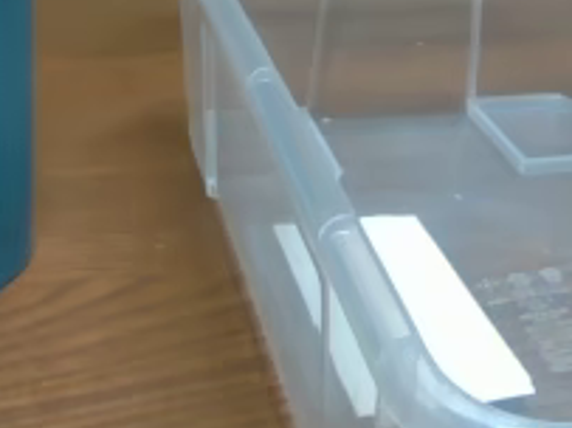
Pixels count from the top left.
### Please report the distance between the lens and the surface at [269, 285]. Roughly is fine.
34 cm.

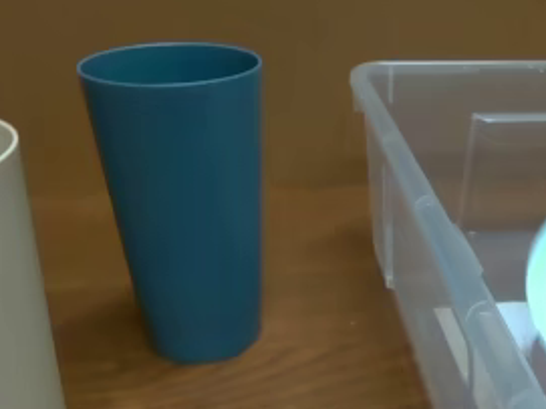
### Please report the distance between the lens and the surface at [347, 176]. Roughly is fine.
62 cm.

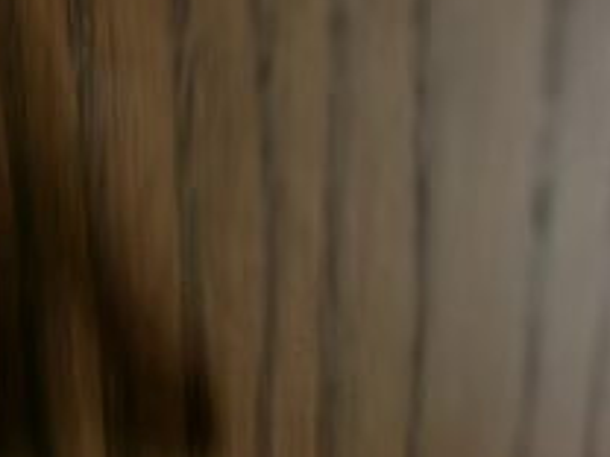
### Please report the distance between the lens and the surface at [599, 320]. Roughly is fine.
12 cm.

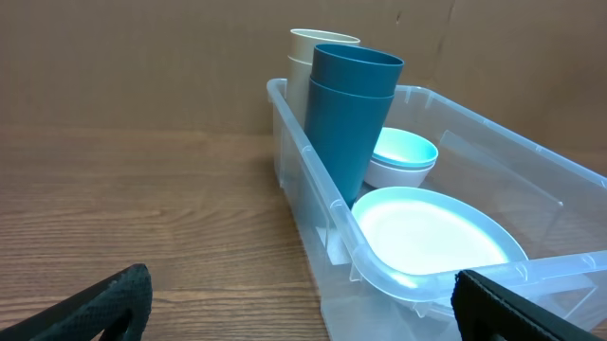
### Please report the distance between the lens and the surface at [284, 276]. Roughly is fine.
31 cm.

